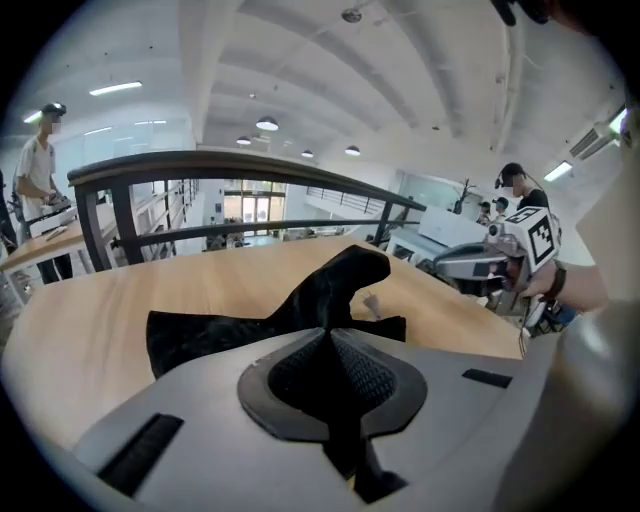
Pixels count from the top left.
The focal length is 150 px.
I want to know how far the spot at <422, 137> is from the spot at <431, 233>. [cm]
514.1 centimeters
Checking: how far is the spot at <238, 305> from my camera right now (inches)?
The spot at <238, 305> sits about 9.0 inches away.
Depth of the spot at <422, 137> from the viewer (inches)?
The spot at <422, 137> sits about 147.0 inches away.
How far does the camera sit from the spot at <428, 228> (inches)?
About 42.4 inches.
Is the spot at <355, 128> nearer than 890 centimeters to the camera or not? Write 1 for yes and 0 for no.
1
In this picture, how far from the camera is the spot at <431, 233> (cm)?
Close to 105.9 centimeters.
